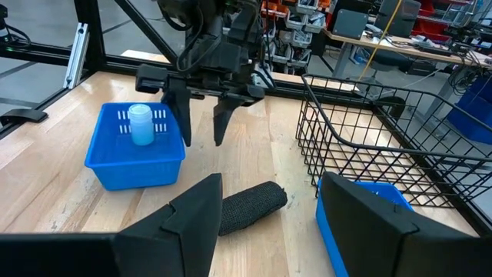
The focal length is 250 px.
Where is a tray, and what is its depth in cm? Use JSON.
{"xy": [115, 169], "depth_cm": 29.4}
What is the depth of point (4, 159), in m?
0.339
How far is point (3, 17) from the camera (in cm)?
55.5
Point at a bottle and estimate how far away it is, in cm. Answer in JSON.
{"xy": [140, 125], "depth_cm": 38.5}
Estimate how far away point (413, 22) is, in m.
2.708
